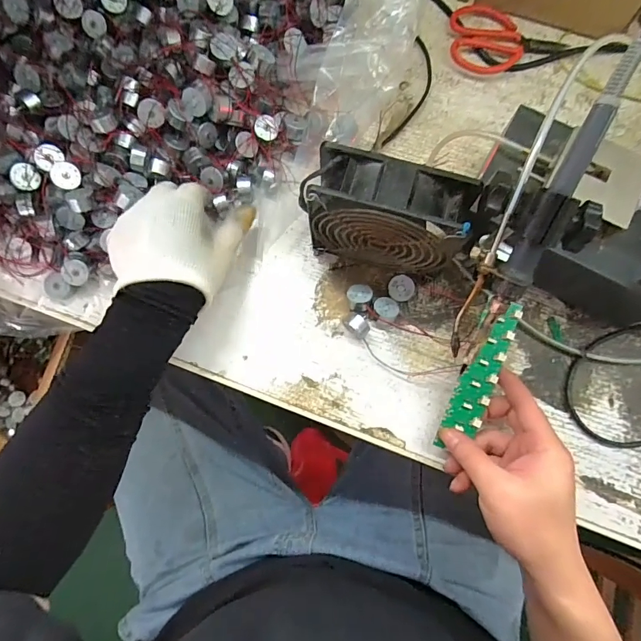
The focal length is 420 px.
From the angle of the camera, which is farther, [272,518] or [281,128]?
[272,518]

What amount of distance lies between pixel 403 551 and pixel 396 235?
14.12 inches

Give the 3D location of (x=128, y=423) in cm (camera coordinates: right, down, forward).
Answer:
(-15.2, 8.1, 32.9)

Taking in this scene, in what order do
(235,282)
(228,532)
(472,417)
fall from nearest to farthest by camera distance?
1. (472,417)
2. (235,282)
3. (228,532)

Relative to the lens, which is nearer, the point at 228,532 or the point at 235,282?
the point at 235,282

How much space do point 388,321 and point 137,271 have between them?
8.43 inches

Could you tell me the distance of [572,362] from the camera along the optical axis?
1.243 feet

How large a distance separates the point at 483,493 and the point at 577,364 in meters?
0.158

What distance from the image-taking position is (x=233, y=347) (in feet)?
1.281

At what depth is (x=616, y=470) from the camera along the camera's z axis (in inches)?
14.22

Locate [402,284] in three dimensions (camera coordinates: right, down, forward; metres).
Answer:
(0.076, -0.033, 0.384)

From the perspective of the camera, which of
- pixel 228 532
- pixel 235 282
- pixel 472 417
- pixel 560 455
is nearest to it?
pixel 560 455

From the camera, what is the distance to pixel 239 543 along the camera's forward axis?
46.3cm

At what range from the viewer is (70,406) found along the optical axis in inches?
12.07

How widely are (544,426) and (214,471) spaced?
0.372 m

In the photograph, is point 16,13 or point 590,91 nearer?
point 16,13

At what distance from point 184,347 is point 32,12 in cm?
34.2

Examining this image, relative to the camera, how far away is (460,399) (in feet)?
1.147

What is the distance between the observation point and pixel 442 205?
0.304 metres

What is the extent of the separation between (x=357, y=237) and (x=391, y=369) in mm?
126

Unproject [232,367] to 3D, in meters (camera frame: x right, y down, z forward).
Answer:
(-0.082, 0.043, 0.386)

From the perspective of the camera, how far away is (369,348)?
38.4 cm

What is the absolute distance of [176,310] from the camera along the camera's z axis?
1.072 feet
